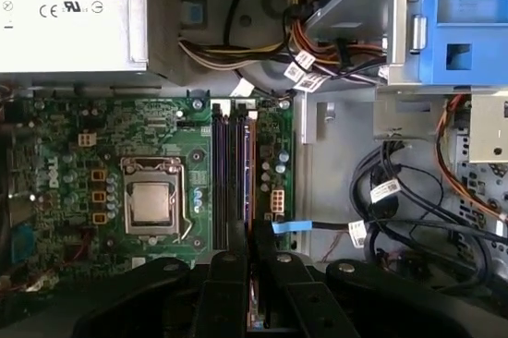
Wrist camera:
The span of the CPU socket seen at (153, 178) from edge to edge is 4.8 cm.
